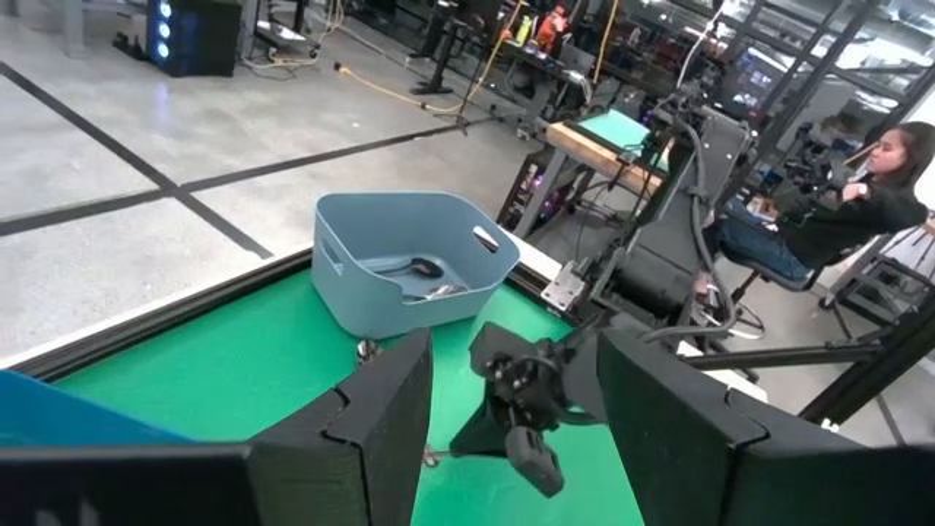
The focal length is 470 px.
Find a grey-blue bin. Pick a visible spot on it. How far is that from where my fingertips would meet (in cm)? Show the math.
Where the fingertips would meet: at (516, 350), depth ≈ 11.0 cm
Grey-blue bin: at (377, 228), depth ≈ 70.3 cm
Forward = object depth − fingertip depth = 70.3 − 11.0 = 59.3 cm
Right of the fingertips ≈ -15.1 cm
Down from the fingertips ≈ -7.7 cm
Straight-line distance = √(forward² + right² + down²) = √(59.3² + (-15.1)² + (-7.7)²) = 61.7 cm
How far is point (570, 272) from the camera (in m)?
0.917
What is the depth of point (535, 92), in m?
4.073
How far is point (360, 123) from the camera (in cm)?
332.5
